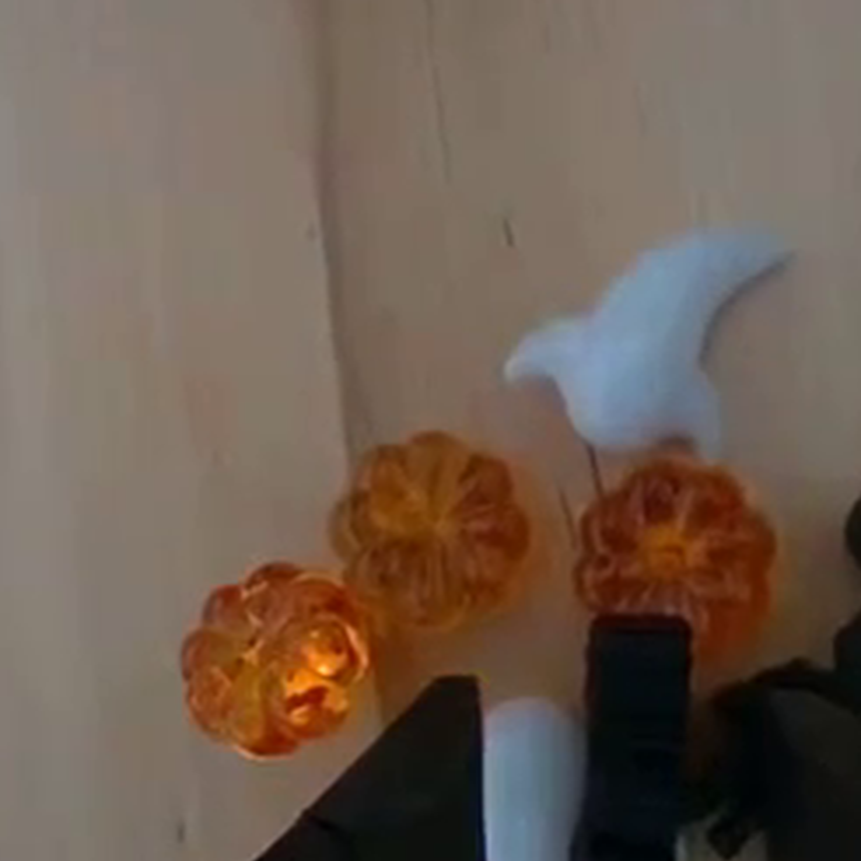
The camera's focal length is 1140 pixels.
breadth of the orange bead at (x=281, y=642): 2.1 cm
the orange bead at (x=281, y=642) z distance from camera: 13.3 cm
